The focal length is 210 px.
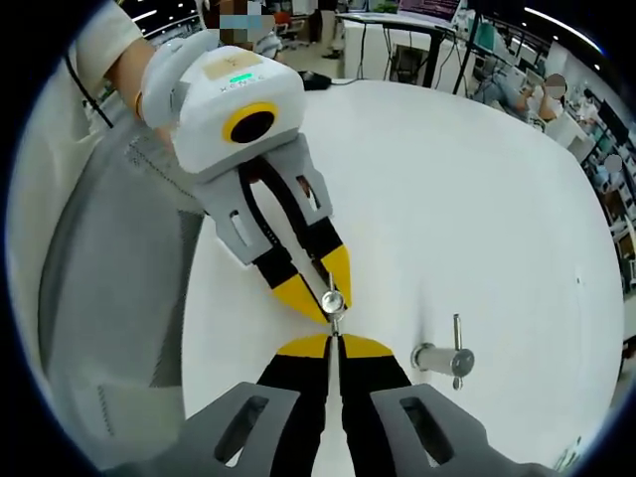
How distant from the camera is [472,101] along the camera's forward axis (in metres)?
0.352

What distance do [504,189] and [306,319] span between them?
0.324 meters

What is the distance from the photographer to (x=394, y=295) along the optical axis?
17.6cm

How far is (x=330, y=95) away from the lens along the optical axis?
328 mm

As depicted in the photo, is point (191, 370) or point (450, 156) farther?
point (450, 156)

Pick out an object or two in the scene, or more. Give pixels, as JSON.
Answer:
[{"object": "thin cotter pin", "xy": [334, 326]}]

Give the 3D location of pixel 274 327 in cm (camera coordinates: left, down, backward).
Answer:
(4.6, 7.3, -16.7)

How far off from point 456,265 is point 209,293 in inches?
9.79

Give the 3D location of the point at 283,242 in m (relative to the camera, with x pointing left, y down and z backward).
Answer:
(0.044, 0.001, -0.201)

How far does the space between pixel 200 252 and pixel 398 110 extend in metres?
0.373

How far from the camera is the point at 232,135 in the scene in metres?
0.077

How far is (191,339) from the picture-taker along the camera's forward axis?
15.9 cm

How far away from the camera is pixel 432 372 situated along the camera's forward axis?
14.4cm

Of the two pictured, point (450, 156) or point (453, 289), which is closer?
point (453, 289)

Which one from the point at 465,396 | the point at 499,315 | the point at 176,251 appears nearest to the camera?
the point at 465,396

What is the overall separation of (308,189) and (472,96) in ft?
7.249

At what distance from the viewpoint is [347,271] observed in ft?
0.473

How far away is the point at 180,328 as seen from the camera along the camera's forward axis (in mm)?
218
